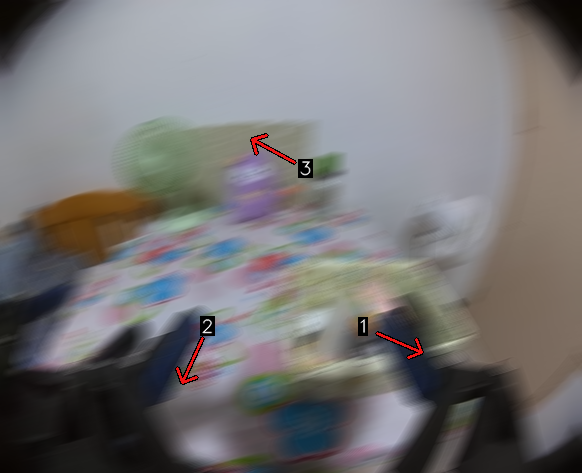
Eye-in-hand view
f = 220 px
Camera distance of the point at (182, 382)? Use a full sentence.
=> The photo places the point at (182, 382) at a depth of 22.9cm.
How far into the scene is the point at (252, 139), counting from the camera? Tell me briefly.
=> The point at (252, 139) lies at roughly 65.7cm from the camera.
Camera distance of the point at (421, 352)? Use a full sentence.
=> In this image, the depth of the point at (421, 352) is roughly 7.1cm.
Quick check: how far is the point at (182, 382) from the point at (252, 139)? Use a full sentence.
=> The distance separating the point at (182, 382) and the point at (252, 139) is roughly 68.1cm.
